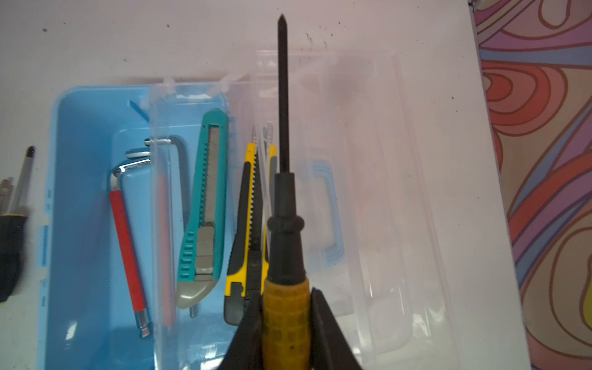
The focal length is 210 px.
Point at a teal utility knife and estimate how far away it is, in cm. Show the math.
Location: (202, 247)
Opposite edges: (190, 207), (224, 211)
Apparent size = √((224 - 190)² + (211 - 207)²) = 34 px
Physical size ≈ 2.9 cm
Depth = focal length × physical size / apparent size = 210 × 2.9 / 34 = 17.9 cm
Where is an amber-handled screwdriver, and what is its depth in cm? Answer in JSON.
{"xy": [286, 293], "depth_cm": 7.9}
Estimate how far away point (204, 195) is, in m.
0.180
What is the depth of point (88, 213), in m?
0.210
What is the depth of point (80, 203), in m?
0.201
